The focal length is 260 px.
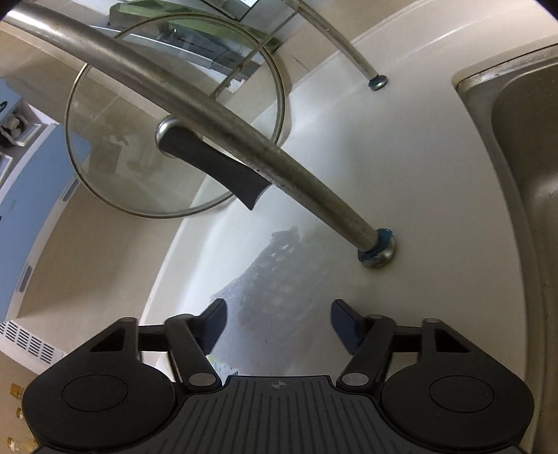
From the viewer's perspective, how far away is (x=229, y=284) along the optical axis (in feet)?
1.048

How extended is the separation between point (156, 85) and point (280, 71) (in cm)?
30.7

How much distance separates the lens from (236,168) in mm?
330

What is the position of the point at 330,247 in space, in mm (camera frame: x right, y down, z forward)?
(44, 4, 210)

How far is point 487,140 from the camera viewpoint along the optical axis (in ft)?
0.450

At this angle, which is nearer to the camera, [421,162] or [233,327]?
[421,162]

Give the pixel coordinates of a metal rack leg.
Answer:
(314, 185)

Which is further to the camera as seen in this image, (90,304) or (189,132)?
(90,304)

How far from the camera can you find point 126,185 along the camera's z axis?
15.46 inches

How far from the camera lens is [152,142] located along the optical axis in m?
0.450

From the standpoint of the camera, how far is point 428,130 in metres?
0.177

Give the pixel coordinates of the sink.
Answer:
(523, 175)

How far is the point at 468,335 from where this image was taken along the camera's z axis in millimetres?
96

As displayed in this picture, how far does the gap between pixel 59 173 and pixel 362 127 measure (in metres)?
0.405

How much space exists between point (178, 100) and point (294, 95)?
1.036 feet

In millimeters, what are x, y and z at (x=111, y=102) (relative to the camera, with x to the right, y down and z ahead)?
(-337, -284, 397)

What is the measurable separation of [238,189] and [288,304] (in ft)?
0.646

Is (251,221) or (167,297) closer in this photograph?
(251,221)

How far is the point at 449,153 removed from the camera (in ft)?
0.498
